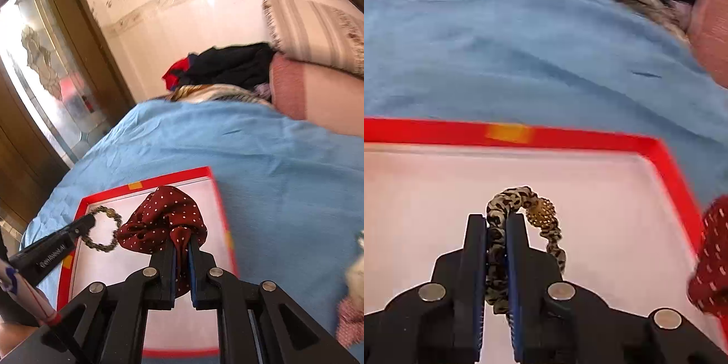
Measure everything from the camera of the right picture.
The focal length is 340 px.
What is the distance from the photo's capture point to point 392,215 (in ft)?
0.599

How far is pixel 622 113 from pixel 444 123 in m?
0.192

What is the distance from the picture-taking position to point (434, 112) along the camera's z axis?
0.809ft

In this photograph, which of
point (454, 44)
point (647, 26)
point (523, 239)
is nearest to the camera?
point (523, 239)

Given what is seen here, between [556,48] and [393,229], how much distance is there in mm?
274

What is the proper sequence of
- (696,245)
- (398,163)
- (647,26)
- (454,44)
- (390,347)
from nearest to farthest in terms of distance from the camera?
(390,347), (398,163), (696,245), (454,44), (647,26)

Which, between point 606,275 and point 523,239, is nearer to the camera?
point 523,239

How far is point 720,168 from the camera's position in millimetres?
337

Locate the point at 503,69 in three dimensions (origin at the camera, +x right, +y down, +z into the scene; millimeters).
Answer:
(-40, -107, 310)

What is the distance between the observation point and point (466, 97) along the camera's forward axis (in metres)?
0.269

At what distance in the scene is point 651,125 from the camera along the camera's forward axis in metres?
0.337

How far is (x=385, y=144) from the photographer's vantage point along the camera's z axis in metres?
0.201

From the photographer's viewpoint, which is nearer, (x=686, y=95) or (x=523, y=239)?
(x=523, y=239)

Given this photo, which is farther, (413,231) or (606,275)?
(606,275)

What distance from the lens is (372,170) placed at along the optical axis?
0.191 meters

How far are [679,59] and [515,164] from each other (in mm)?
364

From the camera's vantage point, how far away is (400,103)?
9.45 inches

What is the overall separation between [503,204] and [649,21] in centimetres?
46.0

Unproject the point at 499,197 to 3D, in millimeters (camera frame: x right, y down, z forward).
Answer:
(-19, 7, 139)

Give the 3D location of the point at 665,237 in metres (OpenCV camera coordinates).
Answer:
(0.093, 0.045, 0.252)

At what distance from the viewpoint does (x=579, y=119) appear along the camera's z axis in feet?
1.005

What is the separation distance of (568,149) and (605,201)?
0.048m

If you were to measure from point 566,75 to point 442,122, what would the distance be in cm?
16.7
